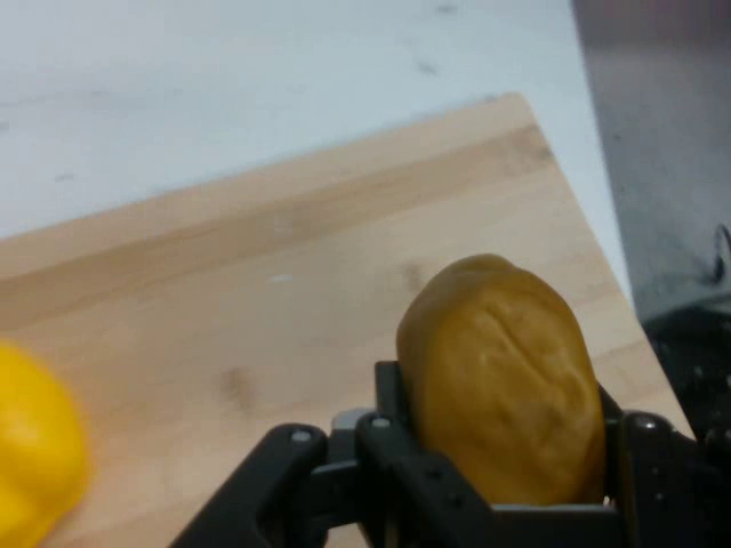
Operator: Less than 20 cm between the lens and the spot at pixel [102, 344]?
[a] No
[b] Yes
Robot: a
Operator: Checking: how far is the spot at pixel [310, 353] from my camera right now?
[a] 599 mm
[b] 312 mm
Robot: b
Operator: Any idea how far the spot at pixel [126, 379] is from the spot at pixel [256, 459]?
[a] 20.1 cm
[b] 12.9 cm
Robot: a
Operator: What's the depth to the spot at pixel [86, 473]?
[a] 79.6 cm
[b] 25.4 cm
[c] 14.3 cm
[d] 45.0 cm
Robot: b
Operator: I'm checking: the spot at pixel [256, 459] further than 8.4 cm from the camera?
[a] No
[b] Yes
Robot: b
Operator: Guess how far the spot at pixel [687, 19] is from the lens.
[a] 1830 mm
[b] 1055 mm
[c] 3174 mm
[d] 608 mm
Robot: b
